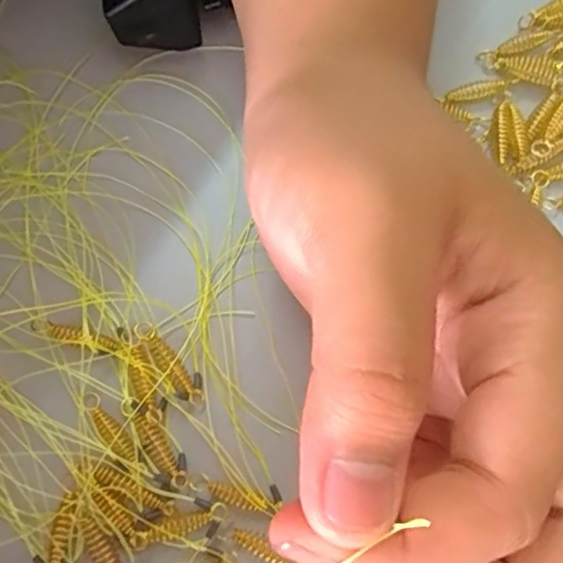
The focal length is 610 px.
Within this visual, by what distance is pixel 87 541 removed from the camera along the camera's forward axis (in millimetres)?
184

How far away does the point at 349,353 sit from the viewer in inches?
3.89

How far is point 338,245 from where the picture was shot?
4.17 inches

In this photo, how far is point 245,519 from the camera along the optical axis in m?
0.192

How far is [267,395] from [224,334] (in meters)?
0.025

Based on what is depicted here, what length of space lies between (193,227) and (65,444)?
0.273 feet

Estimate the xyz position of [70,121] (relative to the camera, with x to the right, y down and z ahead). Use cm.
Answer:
(-7.8, -5.9, 22.4)

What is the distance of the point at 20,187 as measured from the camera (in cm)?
21.5

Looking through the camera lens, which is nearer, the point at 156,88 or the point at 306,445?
the point at 306,445

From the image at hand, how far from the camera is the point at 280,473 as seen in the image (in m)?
0.195

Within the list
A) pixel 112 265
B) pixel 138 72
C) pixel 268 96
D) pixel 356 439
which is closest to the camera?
pixel 356 439

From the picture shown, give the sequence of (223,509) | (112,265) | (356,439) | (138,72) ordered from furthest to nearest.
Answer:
1. (138,72)
2. (112,265)
3. (223,509)
4. (356,439)

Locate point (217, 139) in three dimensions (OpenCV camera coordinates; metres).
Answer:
(-0.023, -0.052, 0.224)

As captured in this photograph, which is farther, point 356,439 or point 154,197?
point 154,197

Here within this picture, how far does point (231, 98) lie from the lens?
8.97 inches

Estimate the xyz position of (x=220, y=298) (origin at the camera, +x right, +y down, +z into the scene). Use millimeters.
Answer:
(-21, 6, 209)

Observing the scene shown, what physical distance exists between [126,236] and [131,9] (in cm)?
7.6

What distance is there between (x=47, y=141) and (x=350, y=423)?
0.173 meters

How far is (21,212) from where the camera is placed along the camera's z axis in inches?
8.40

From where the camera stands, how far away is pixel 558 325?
0.386 ft

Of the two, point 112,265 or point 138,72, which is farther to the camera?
point 138,72

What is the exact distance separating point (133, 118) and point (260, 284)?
3.10 inches
